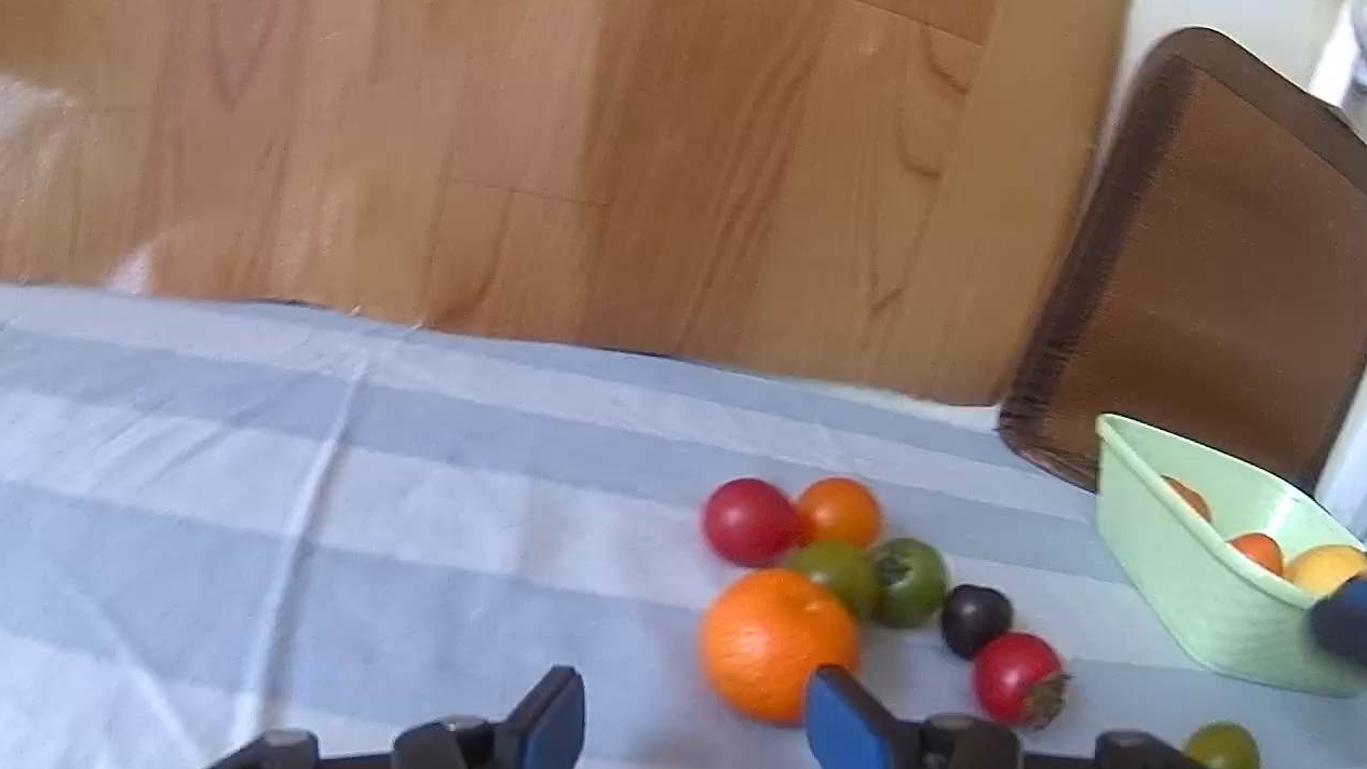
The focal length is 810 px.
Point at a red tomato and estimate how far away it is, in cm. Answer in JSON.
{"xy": [749, 520], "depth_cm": 25.4}
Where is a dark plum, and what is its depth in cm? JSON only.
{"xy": [976, 620], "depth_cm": 23.8}
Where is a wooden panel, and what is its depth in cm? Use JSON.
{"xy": [496, 48], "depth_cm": 34.9}
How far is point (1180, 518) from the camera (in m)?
0.286
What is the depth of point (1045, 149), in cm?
41.2
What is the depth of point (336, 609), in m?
0.193
